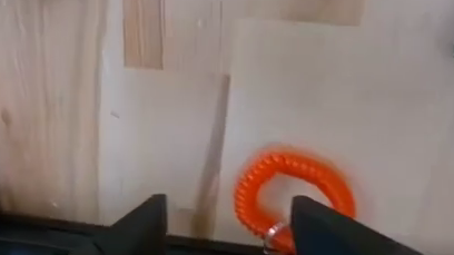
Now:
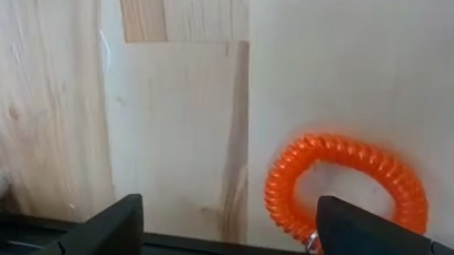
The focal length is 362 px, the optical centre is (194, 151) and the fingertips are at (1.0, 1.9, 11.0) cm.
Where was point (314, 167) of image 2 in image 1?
[274, 178]
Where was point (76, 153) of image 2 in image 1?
[65, 157]
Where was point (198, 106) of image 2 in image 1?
[183, 124]
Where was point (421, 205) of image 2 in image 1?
[351, 209]
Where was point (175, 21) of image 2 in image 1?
[170, 53]
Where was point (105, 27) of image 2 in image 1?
[107, 50]
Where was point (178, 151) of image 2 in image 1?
[162, 161]
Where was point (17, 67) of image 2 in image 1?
[15, 76]
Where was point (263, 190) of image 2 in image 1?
[232, 195]
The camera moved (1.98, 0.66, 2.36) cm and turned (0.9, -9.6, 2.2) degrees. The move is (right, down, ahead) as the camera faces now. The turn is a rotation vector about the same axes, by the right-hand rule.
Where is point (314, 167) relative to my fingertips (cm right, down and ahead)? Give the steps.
Same point in image 1: (274, 178)
Lens distortion: small
With the camera's turn undone = (274, 178) rotated by (-0.9, 9.6, -2.2) degrees = (342, 181)
Shift in x = 342 - 314 = 28 px
Pixels from centre = 342 - 194 = 148 px
Depth = (focal length * move right - pixels from centre * move ahead) / shift = (362 * 1.98 - 148 * 2.36) / 28 = (716.76 - 349.28) / 28 = 367.48 / 28 = 13.1 cm
Right of the camera = (x - centre x) * depth / focal length = (314 - 194) * 13.1 / 362 = 4.3 cm
Down from the camera = (y - centre y) * depth / focal length = (167 - 151) * 13.1 / 362 = 0.6 cm
From the fingertips = (right, down, depth) - fingertips = (4.3, 0.6, 13.1) - (1.0, 1.9, 11.0) = (3.3, -1.3, 2.1) cm
Between the fingers? no
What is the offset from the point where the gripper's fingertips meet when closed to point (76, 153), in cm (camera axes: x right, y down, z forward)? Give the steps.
Same point in image 1: (65, 157)
Lens distortion: small
With the camera's turn undone = (65, 157) rotated by (-0.9, 9.6, -2.2) degrees = (130, 166)
Shift in x = 130 - 76 = 54 px
Pixels from centre = 130 - 194 = -64 px
Depth = (focal length * move right - pixels from centre * move ahead) / shift = (362 * 1.98 - (-64) * 2.36) / 54 = (716.76 - (-151.04)) / 54 = 867.8 / 54 = 16.1 cm
Right of the camera = (x - centre x) * depth / focal length = (76 - 194) * 16.1 / 362 = -5.2 cm
Down from the camera = (y - centre y) * depth / focal length = (153 - 151) * 16.1 / 362 = 0.1 cm
From the fingertips = (right, down, depth) - fingertips = (-5.2, 0.1, 16.1) - (1.0, 1.9, 11.0) = (-6.2, -1.8, 5.1) cm
Between the fingers? no
